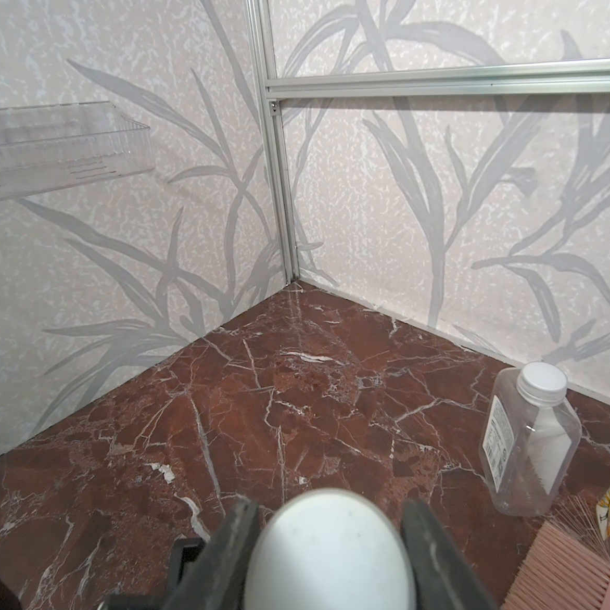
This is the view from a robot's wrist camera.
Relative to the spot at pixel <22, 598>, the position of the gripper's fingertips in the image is higher.
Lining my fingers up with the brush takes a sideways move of 0.230 metres right.
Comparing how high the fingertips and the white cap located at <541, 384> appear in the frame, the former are lower.
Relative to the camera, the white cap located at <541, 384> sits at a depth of 0.330 metres.
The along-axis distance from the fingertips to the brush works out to 0.131 metres.
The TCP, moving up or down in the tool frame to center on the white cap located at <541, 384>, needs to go 0.114 metres down.
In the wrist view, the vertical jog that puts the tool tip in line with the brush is 0.278 metres down.
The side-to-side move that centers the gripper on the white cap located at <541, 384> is 0.199 metres right.
